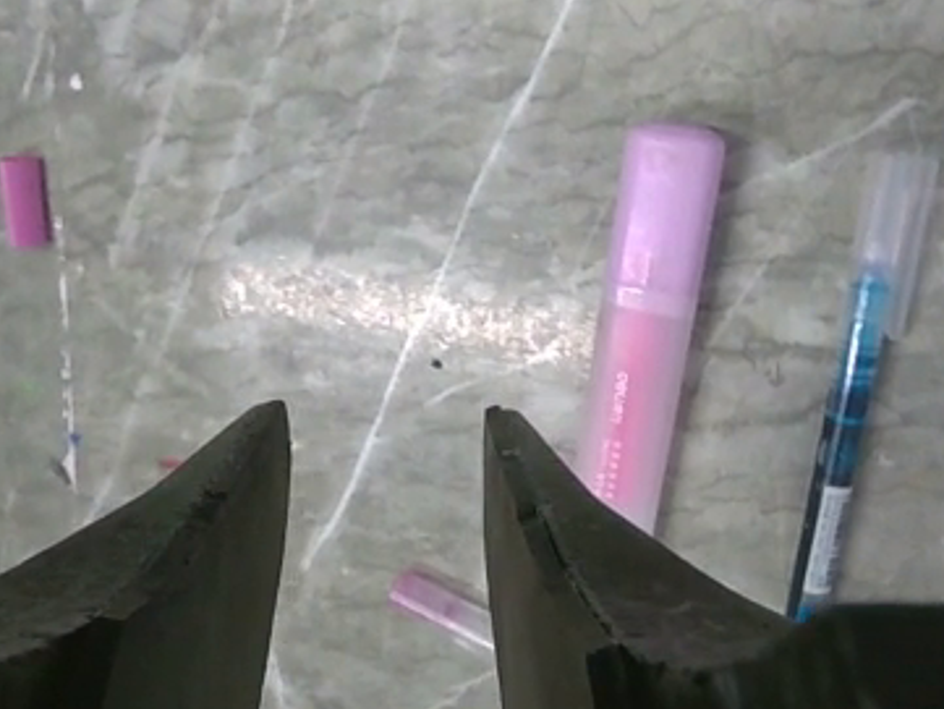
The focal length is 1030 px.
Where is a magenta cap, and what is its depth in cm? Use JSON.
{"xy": [22, 176], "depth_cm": 34.3}
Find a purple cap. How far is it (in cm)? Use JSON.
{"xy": [673, 163], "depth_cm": 24.2}
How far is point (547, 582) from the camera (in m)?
0.084
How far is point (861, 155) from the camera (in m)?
0.241
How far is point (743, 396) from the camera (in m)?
0.265
